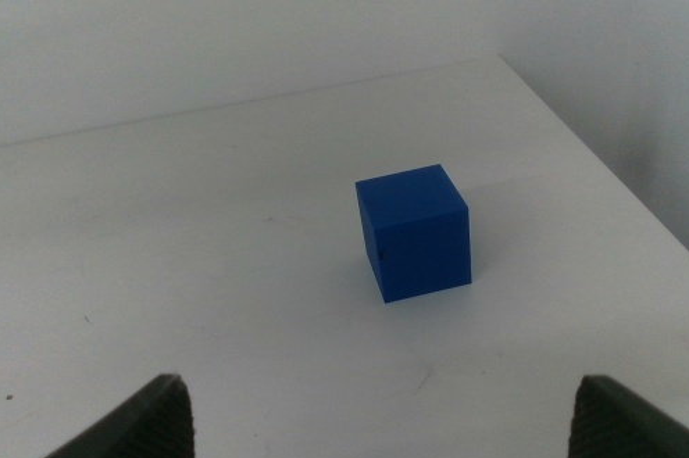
**How far does the camera sit from the blue cube at 413,207 in mm?**
I'd say 328 mm.

**Which way is the blue cube at 413,207 from the fingertips, left or right, and how far in mm?**
Roughly 27 mm to the right.

